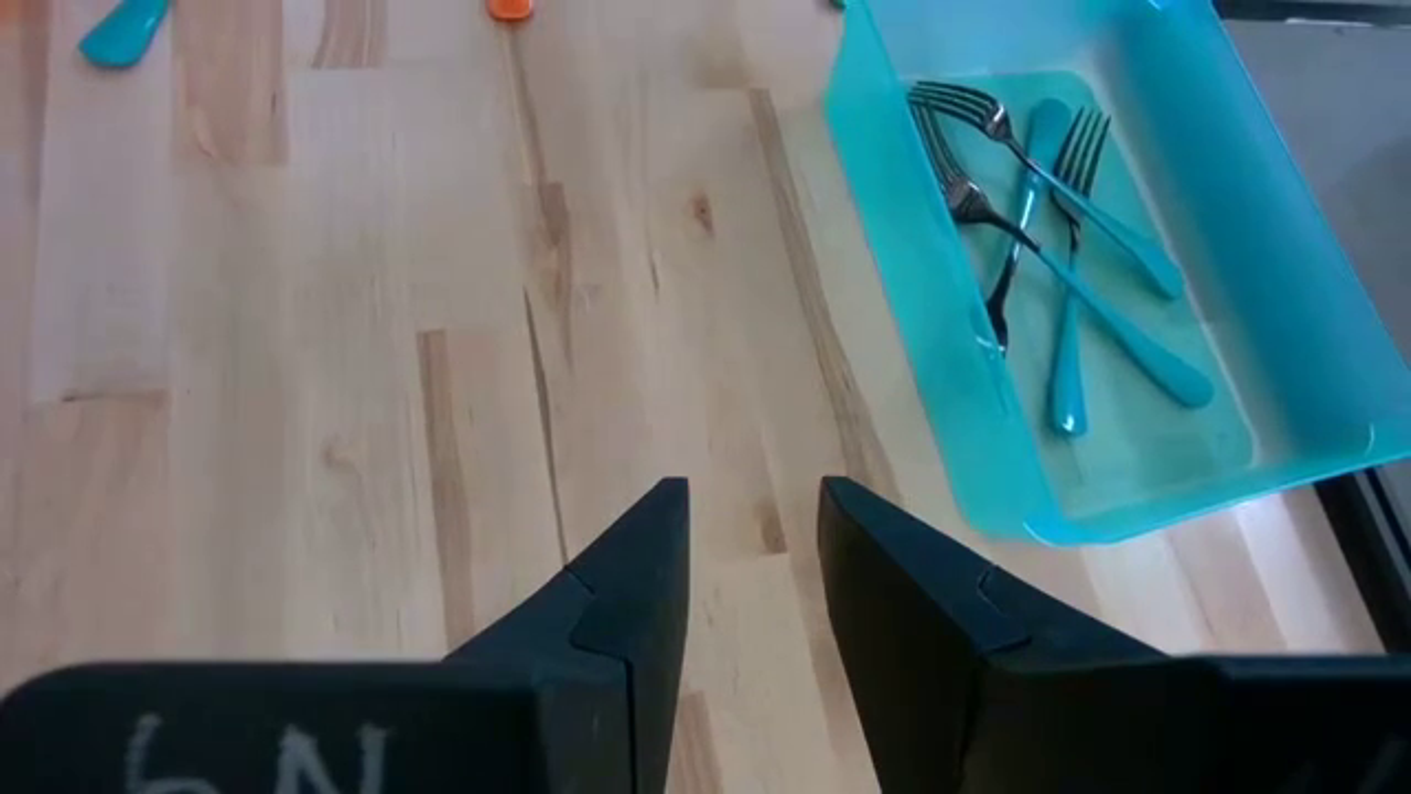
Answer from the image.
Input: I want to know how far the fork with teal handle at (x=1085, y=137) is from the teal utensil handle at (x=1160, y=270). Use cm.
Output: 8.0 cm
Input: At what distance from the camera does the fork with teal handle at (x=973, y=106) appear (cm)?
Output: 36.6 cm
